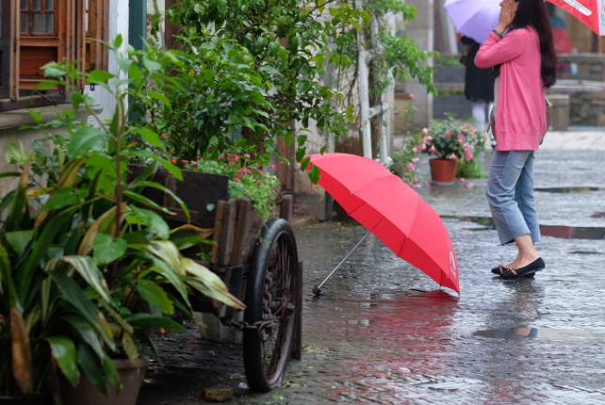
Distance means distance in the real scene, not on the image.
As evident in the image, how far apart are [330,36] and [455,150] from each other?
6337 millimetres

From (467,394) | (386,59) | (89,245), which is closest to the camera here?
(89,245)

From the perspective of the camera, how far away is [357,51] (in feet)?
29.7

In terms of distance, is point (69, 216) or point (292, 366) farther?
point (292, 366)

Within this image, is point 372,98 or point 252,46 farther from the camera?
point 372,98

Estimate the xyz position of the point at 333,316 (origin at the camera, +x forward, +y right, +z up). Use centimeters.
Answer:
(648, 17, -62)

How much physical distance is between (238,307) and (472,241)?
4.76 meters

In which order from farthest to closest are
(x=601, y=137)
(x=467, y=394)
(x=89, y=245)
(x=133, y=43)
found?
(x=601, y=137), (x=133, y=43), (x=467, y=394), (x=89, y=245)

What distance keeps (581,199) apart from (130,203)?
754 centimetres

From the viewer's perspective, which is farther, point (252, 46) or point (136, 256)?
point (252, 46)

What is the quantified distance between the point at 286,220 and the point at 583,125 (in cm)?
1692

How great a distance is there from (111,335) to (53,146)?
1.60 m

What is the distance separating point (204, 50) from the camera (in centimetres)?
502

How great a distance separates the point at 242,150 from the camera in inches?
209

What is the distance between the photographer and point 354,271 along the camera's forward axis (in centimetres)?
775

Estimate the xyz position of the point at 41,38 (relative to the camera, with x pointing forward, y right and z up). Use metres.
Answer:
(6.03, -1.30, 0.82)

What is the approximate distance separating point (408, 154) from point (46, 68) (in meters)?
6.81

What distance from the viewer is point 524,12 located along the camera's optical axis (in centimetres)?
732

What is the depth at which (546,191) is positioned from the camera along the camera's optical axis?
1175 centimetres

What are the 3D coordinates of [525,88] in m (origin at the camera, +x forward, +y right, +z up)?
(7.31, 1.38, 0.71)

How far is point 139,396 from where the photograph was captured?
4.90 meters

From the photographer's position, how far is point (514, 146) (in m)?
7.34

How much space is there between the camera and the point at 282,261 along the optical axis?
17.0 feet
